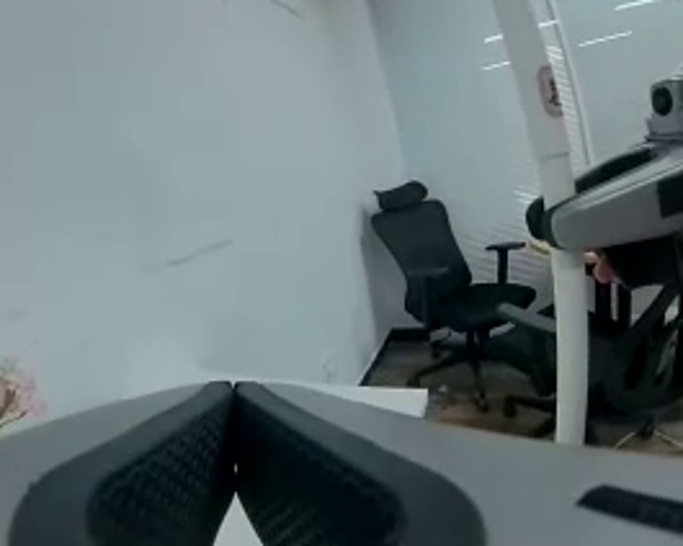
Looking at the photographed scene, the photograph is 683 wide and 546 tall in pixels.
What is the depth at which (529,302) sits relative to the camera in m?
2.031

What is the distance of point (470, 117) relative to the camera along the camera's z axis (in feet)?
7.076

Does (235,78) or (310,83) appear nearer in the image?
(235,78)

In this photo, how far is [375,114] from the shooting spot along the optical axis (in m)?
2.279

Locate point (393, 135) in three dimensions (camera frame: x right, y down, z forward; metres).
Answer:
(0.335, -0.816, 2.293)

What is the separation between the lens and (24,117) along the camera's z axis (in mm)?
522

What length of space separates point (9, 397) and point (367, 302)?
6.478 feet

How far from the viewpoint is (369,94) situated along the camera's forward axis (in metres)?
2.248

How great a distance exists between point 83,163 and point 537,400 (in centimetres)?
190.9

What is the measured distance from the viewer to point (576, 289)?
0.214 metres

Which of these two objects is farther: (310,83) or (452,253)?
(452,253)

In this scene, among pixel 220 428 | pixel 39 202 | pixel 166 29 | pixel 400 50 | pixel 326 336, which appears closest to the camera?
pixel 220 428

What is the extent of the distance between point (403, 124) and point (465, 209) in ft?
2.039

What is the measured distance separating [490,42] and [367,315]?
1693mm

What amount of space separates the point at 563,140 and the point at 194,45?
114.9 centimetres

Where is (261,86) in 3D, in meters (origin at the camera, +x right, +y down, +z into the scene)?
(-0.282, -0.709, 1.342)

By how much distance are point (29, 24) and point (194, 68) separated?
537mm

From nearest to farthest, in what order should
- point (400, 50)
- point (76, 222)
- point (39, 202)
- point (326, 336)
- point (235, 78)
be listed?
point (39, 202), point (76, 222), point (235, 78), point (326, 336), point (400, 50)

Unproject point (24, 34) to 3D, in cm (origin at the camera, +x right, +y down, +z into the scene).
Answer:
(-60.3, -45.5, 49.5)

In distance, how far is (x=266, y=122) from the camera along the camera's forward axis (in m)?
1.359

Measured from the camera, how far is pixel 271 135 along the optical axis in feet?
4.553

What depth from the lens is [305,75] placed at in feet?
5.594

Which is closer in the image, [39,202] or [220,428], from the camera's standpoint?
[220,428]
